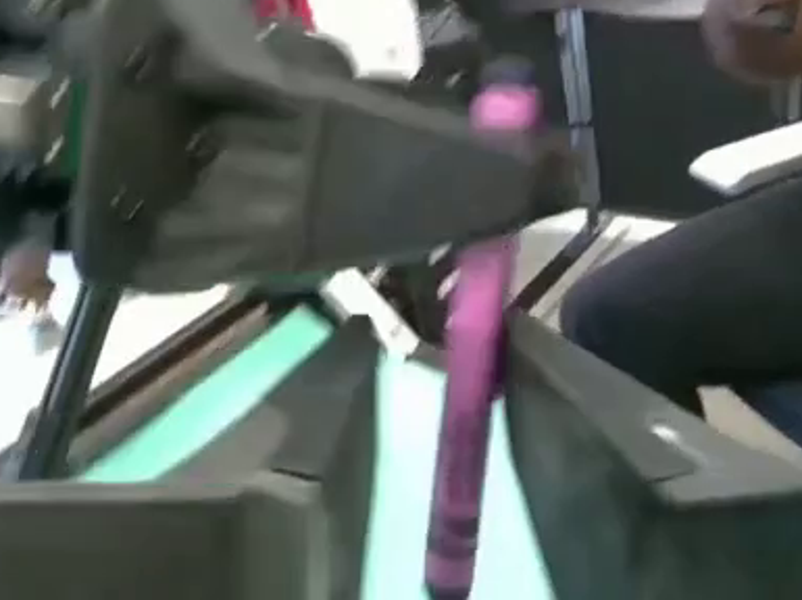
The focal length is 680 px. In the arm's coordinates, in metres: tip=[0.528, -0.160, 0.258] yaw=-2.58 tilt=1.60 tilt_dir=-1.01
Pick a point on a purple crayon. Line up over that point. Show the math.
Purple crayon: pixel (463, 330)
Going straight down, the gripper lands at: (437, 351)
Offset right in the image ~ 0.005 m
Offset up in the image ~ -0.002 m
Image right, in the arm's axes = (cos(yaw), sin(yaw)) = (cos(-2.58), sin(-2.58)) = (-0.846, -0.533)
Image up, in the arm's axes = (-sin(yaw), cos(yaw)) = (0.533, -0.846)
Move = offset right * image right + offset up * image up = 0.005 * (-0.846, -0.533) + (-0.002) * (0.533, -0.846) = (-0.005, -0.001) m
New position = tip + move = (0.528, -0.160) + (-0.005, -0.001) = (0.523, -0.161) m
Length of the move = sqrt((-0.005)**2 + (-0.001)**2) = 0.005 m
Lined up to begin with (within 0.02 m)? 0.005 < 0.02, so yes
